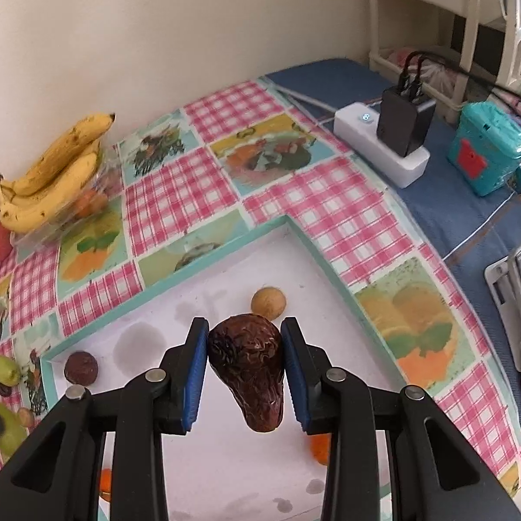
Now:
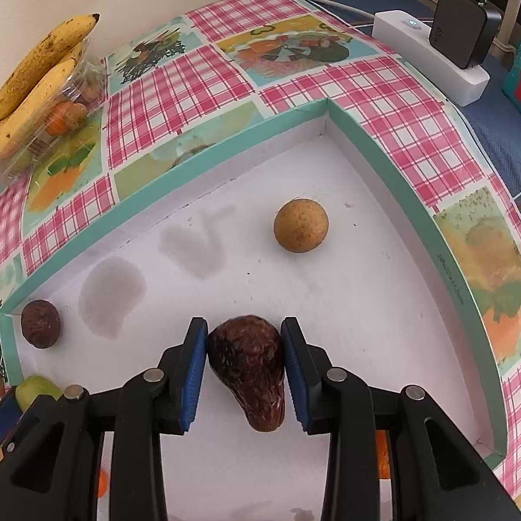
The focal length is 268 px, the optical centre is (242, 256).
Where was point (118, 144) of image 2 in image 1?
[138, 236]
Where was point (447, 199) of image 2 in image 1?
[378, 272]
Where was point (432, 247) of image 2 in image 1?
[355, 312]
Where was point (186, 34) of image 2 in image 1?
[185, 132]
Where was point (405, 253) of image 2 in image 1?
[341, 316]
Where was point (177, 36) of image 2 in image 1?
[178, 133]
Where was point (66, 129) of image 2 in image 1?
[90, 212]
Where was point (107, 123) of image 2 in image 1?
[127, 214]
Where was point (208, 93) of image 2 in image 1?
[205, 200]
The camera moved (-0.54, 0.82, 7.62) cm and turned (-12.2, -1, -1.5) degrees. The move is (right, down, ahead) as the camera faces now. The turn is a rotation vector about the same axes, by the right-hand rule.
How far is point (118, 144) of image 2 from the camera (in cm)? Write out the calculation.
Match in image 1: (138, 236)
Lens distortion: too large to triangulate
Depth ≈ 18.0 cm
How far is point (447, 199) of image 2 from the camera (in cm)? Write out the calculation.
Match in image 1: (378, 272)
Lens distortion: too large to triangulate
Depth ≈ 12.3 cm
